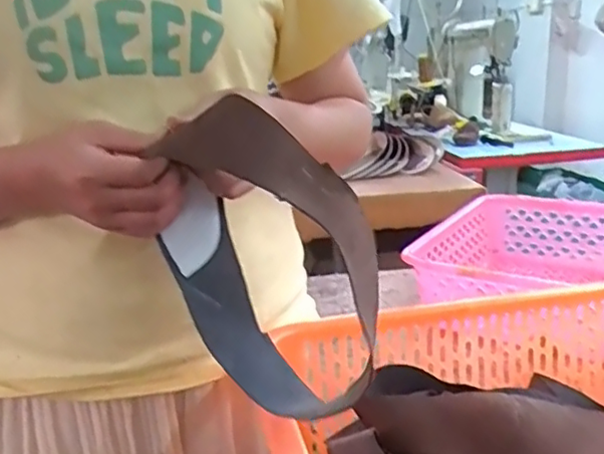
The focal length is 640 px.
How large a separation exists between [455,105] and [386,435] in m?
2.258

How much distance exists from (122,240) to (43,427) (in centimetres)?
18.0

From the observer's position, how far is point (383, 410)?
55.3cm

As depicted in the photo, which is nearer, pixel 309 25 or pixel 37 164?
pixel 37 164

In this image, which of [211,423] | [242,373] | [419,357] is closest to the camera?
[242,373]

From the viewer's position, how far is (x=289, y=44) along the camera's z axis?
0.651 metres

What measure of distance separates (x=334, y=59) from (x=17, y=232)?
362 millimetres

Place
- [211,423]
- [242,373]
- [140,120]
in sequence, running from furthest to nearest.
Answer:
[211,423]
[140,120]
[242,373]

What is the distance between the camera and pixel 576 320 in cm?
68.7

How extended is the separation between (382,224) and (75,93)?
1325mm

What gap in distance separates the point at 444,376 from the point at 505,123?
1832 mm

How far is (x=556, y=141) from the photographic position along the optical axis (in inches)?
83.94

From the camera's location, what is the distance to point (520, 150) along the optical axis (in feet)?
6.910

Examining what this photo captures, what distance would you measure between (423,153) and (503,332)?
1.375 metres

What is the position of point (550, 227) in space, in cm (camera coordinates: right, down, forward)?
(45.5, 0.1, 117.4)

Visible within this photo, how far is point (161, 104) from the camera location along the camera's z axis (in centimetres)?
54.1

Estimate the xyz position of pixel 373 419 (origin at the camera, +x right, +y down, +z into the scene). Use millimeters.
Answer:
(62, 166, 555)

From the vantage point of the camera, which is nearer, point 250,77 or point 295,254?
point 250,77

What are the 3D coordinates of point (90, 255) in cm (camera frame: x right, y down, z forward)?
(-17.0, 2.3, 51.5)

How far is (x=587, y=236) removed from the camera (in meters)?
1.144

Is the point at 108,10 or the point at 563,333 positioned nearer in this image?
the point at 108,10

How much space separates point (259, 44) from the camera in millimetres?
596

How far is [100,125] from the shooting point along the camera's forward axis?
0.502 meters
